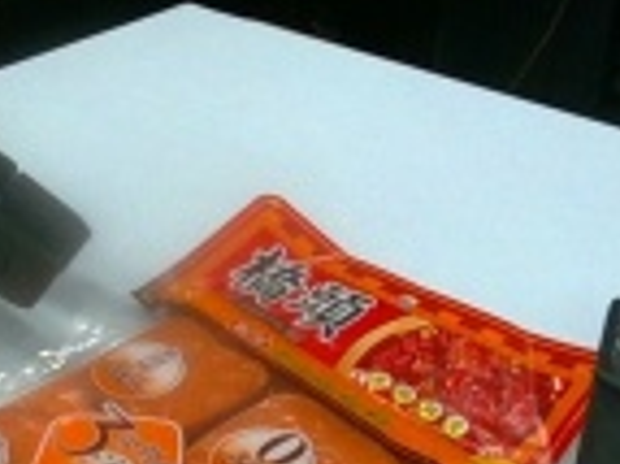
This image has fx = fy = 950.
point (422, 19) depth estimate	1656 millimetres
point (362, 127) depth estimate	595 millimetres
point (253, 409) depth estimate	340 millimetres
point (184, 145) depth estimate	572 millimetres
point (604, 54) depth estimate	1750 millimetres
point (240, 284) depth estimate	420 millimetres
